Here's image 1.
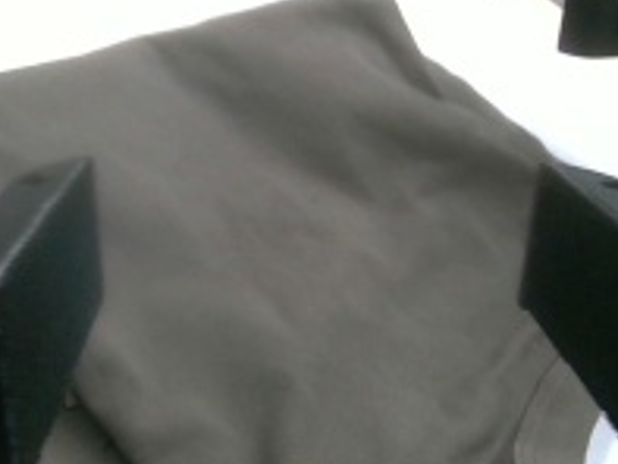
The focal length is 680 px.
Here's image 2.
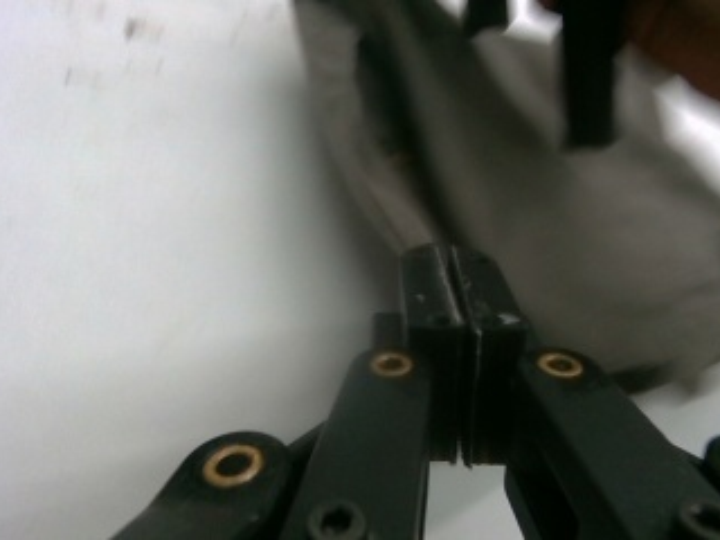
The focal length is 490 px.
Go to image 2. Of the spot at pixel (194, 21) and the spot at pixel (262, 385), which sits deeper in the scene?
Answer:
The spot at pixel (194, 21).
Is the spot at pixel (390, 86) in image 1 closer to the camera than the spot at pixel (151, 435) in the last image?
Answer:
No.
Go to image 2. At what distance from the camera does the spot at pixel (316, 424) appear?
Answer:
12.6 centimeters.
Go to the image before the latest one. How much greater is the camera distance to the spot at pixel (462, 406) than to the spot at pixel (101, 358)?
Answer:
5.2 centimeters.
